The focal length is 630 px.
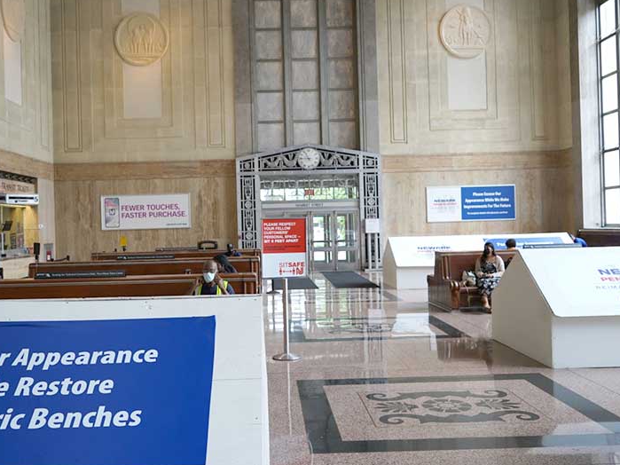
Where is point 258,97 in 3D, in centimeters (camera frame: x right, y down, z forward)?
(-179, -471, 2176)

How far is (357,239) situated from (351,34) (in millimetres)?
7158

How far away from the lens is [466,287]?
1145 centimetres

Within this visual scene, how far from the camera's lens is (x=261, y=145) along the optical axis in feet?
71.6

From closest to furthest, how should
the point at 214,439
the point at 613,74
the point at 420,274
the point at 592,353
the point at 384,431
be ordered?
1. the point at 214,439
2. the point at 384,431
3. the point at 592,353
4. the point at 420,274
5. the point at 613,74

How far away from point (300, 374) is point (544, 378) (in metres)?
2.50

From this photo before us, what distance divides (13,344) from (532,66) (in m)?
22.3

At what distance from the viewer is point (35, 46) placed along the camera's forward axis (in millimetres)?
19521

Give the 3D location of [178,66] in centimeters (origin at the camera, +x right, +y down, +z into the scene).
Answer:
(-449, -569, 2125)

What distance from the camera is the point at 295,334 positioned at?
31.0 feet

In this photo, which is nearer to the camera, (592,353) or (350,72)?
(592,353)

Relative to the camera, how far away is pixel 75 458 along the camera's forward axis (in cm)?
223

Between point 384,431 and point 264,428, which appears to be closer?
point 264,428

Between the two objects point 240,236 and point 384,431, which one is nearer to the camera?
point 384,431

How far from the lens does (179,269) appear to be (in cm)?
1031

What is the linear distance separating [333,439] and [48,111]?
62.3ft

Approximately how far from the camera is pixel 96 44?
21.1m

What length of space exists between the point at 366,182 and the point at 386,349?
13.9 metres

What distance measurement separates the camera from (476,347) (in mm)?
8145

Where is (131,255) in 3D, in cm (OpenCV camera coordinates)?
(-350, 44, 1219)

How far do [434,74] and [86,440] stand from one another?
21.3 metres

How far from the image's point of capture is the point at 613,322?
6919 millimetres

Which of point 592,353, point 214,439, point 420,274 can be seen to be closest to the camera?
point 214,439
